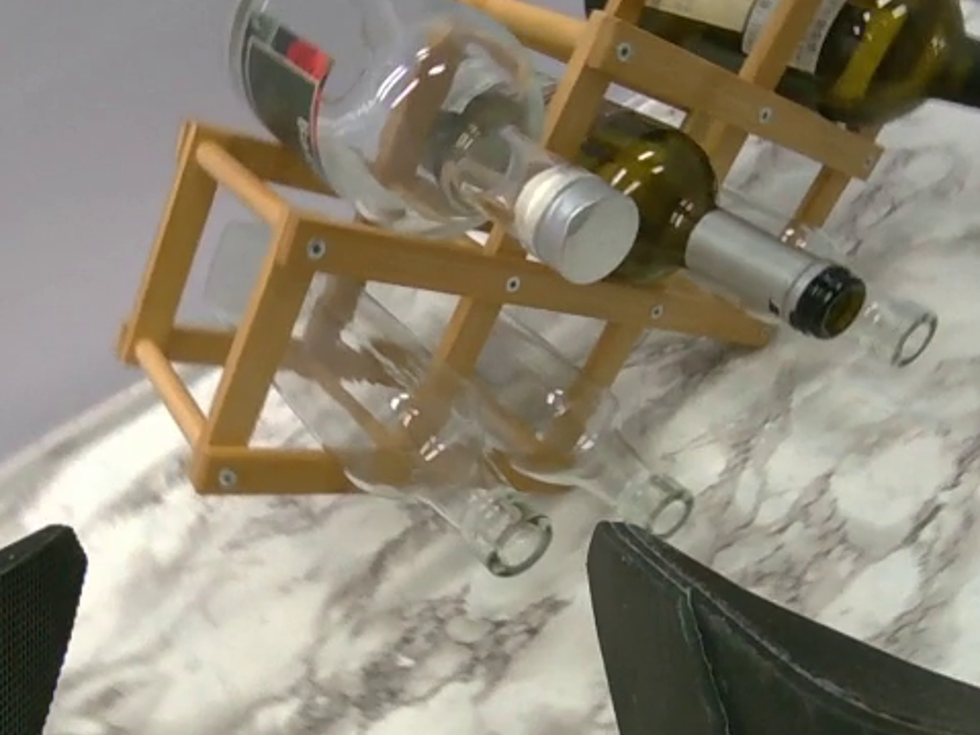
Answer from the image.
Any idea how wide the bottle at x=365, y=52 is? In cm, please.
8.9 cm wide.
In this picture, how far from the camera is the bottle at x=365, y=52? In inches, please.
Its depth is about 13.7 in.
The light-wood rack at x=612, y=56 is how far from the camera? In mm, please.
The camera is 356 mm from the light-wood rack at x=612, y=56.
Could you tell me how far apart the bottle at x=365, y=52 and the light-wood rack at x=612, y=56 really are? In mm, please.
Around 100 mm, point to point.
